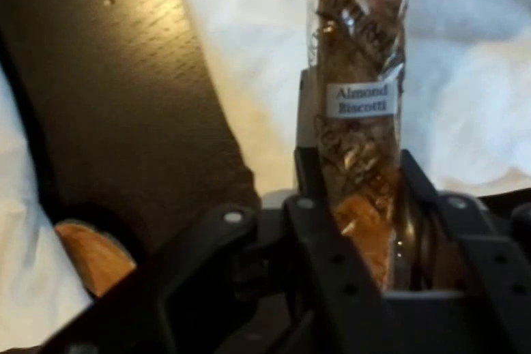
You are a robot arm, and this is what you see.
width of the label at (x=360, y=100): 1.0 centimetres
